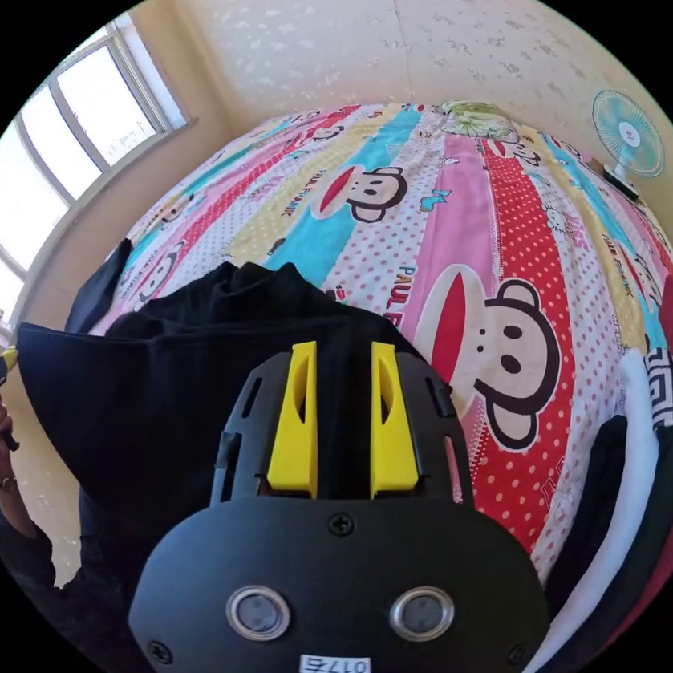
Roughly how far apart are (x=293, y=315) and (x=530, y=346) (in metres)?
0.301

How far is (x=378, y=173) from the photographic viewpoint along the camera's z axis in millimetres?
445

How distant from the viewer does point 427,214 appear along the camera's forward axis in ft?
1.159

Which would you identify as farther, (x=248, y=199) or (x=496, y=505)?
(x=248, y=199)

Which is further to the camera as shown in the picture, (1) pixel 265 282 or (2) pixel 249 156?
(2) pixel 249 156

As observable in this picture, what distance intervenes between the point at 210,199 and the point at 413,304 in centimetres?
71.0

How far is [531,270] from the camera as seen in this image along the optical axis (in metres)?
0.257

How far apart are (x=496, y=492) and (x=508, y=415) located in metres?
0.081

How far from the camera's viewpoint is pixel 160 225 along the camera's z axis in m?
0.634

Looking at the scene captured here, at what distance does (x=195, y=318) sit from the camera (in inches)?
12.52

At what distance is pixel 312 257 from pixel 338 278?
2.69 inches

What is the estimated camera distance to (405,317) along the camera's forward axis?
0.272 metres

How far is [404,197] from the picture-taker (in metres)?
0.388

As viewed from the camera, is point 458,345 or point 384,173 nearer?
point 458,345

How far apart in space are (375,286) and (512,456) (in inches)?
10.54

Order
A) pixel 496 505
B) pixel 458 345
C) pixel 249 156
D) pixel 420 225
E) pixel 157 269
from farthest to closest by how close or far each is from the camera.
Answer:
pixel 249 156 → pixel 157 269 → pixel 420 225 → pixel 458 345 → pixel 496 505

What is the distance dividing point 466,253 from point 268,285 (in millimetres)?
295

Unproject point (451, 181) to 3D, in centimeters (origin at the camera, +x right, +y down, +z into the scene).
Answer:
(24.9, -34.5, 39.4)

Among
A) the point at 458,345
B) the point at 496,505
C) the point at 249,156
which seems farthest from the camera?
the point at 249,156

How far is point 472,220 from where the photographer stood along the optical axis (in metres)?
0.324

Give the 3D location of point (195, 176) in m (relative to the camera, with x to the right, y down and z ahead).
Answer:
(-0.666, -0.763, 0.795)

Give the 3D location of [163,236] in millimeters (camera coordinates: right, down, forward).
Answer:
(-568, -337, 576)

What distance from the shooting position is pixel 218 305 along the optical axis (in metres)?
0.299
